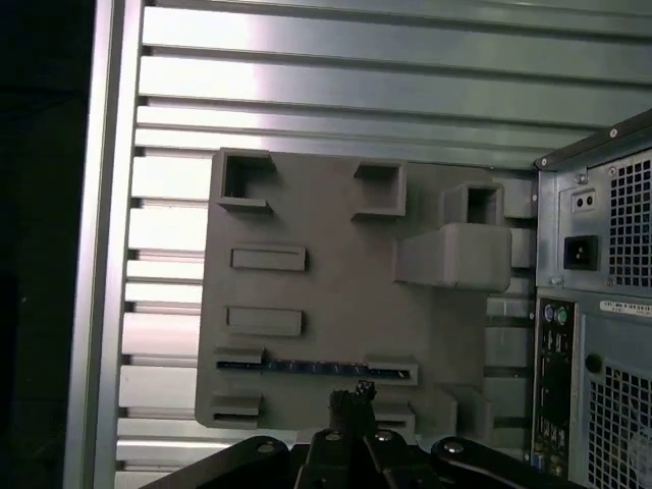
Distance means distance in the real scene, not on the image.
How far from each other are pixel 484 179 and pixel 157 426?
0.313 m

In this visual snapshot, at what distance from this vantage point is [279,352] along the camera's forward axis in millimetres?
299

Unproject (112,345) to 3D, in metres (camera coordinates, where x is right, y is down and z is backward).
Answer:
(-0.160, 0.072, -0.299)

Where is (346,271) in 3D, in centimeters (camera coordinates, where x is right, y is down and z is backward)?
(1.6, 1.7, -30.3)

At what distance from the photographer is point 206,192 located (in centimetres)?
30.6

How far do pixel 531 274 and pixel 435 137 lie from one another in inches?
5.24

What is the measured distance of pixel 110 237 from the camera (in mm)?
301

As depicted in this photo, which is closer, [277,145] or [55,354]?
[277,145]

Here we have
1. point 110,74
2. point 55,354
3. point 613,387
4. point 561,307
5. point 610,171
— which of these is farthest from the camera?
point 55,354

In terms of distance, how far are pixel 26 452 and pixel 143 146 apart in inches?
43.65

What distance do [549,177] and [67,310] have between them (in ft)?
3.670

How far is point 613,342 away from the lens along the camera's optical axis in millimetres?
229

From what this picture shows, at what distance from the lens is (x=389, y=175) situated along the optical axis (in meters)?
0.290

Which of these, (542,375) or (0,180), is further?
(0,180)

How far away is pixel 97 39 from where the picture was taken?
304 millimetres

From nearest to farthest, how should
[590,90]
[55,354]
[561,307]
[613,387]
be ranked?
[613,387] → [561,307] → [590,90] → [55,354]

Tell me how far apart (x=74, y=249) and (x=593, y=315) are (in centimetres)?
112.7

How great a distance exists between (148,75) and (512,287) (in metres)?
0.328

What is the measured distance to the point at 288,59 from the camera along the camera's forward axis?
12.32 inches

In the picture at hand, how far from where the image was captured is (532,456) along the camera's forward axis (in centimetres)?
30.0

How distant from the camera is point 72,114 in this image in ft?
3.413

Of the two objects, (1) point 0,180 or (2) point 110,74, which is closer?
(2) point 110,74

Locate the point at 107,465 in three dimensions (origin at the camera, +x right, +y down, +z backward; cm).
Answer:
(-16.2, 16.0, -29.6)
